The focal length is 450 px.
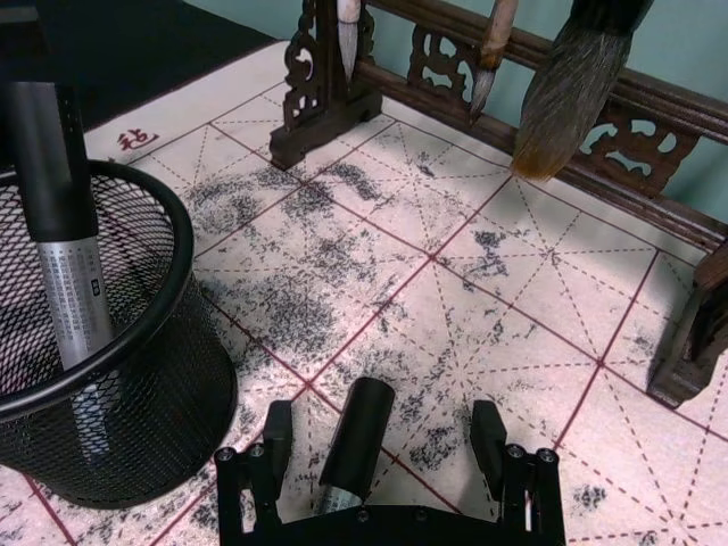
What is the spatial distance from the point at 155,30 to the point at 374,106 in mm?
241

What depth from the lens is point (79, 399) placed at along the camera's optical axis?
0.113m

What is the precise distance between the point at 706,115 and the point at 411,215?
147 mm

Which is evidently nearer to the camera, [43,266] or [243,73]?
[43,266]

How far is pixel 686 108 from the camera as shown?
0.174 metres

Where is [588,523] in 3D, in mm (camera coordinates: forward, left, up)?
(171, -88, -97)

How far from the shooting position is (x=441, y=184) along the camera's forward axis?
292 mm

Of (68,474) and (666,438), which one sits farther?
(666,438)

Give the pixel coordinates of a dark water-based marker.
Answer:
[354,444]

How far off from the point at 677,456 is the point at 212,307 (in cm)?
22.1

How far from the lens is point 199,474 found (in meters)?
0.176

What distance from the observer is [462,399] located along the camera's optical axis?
7.88 inches

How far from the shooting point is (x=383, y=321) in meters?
0.224

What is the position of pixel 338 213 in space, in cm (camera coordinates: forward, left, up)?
(27.2, 1.4, 3.6)

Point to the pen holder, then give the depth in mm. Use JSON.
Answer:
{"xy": [137, 420], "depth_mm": 132}

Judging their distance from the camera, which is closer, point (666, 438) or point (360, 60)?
point (666, 438)

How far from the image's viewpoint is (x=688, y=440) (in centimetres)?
19.2

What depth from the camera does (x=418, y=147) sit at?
0.317 m

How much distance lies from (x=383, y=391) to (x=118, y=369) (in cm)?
10.4
